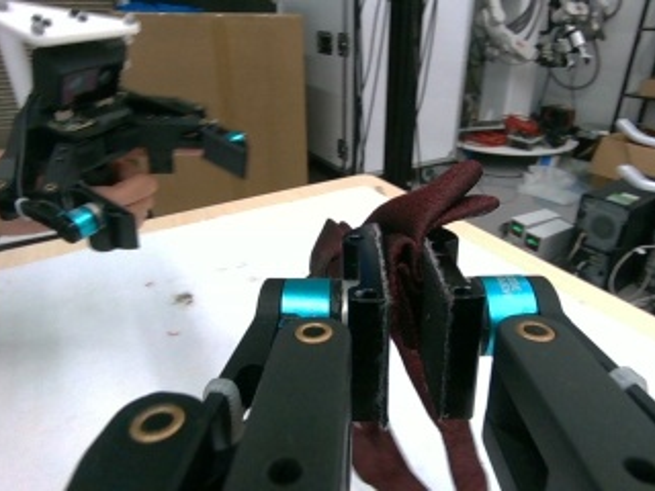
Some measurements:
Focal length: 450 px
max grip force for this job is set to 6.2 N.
- How much distance separates the camera from the surface at (539, 150)?
- 9.2 ft
- What's the z-distance of the surface at (432, 246) from the camera?
- 0.3 ft
- Does the surface at (557, 62) or the surface at (402, 440) sit farther from the camera?
- the surface at (557, 62)
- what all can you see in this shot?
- there are two black grippers with teal parts, a dark red cloth, a white tabletop with a wooden edge, a big cardboard sheet or box, and some lab equipment in the back.
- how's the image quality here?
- a bit soft and low-res, but well lit
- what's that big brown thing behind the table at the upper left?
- a cardboard box or panel
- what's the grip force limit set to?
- the max grip force is set to 6.2 N.
- Distance of the fabric seen at (408, 277) from the lens?
- 0.3 ft
